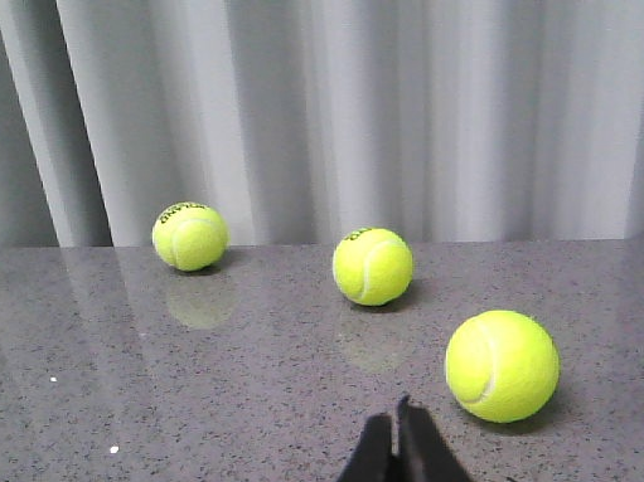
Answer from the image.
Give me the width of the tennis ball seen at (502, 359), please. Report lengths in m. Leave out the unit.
0.065

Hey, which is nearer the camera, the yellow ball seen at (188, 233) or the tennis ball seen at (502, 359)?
tennis ball

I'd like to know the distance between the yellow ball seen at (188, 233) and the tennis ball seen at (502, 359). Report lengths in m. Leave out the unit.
0.358

